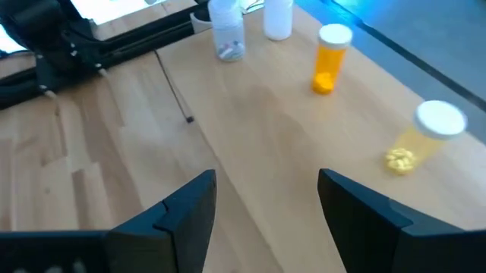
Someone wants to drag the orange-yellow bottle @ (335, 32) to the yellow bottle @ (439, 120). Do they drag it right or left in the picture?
Right

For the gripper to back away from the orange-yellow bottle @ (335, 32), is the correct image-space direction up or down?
Down

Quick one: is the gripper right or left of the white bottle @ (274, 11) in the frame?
Left

